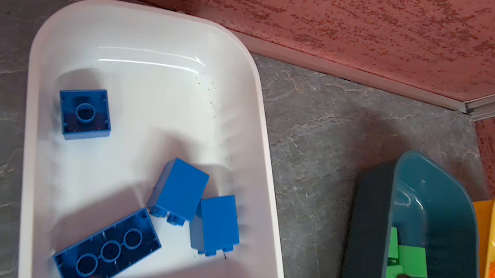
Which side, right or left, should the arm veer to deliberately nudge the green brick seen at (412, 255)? right
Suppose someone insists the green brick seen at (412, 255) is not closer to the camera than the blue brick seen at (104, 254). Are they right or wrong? right
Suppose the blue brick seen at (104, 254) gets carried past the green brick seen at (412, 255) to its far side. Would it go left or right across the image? right
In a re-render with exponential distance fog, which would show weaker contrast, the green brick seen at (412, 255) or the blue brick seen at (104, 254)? the green brick
